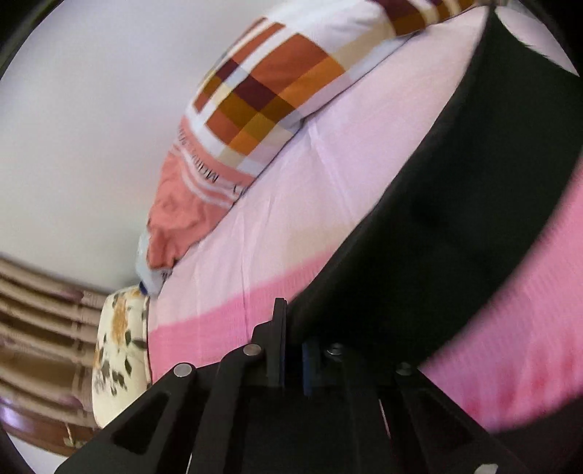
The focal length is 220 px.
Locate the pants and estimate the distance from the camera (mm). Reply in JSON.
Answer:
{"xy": [437, 219], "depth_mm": 121}

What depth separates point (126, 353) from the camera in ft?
1.791

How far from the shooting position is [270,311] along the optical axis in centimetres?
24.6

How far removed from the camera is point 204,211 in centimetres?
36.4

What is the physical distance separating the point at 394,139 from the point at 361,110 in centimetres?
6.9

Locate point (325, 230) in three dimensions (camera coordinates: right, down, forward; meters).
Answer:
(0.034, -0.018, 0.220)

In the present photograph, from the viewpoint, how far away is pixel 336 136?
0.777 feet

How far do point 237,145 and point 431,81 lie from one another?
9.99 inches

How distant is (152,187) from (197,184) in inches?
10.74

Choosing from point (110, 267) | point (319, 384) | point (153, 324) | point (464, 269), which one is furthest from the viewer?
point (110, 267)

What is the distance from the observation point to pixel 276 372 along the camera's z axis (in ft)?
0.222

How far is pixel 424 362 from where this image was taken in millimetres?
120

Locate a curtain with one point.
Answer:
(36, 310)

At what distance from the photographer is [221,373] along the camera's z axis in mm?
64

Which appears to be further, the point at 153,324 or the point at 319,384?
the point at 153,324

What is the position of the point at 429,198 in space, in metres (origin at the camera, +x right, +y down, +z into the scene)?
(0.089, -0.032, 0.122)

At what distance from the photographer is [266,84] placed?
0.214 meters

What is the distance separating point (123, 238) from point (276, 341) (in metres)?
0.786

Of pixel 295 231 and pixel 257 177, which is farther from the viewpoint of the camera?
pixel 257 177
